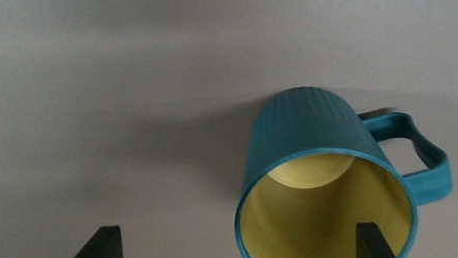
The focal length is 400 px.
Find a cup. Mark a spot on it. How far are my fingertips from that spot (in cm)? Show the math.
Where the fingertips would meet: at (241, 229), depth ~ 16.4 cm
Cup: at (320, 176), depth ~ 26.9 cm
Ahead = object depth - fingertip depth = 26.9 - 16.4 = 10.5 cm
Right of the fingertips ~ 4.7 cm
Down from the fingertips ~ 0.2 cm
Straight-line distance = sqrt(ahead**2 + right**2 + down**2) = sqrt(10.5**2 + 4.7**2 + 0.2**2) = 11.5 cm
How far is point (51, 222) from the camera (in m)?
0.29
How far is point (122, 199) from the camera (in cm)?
28.0
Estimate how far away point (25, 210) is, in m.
0.28
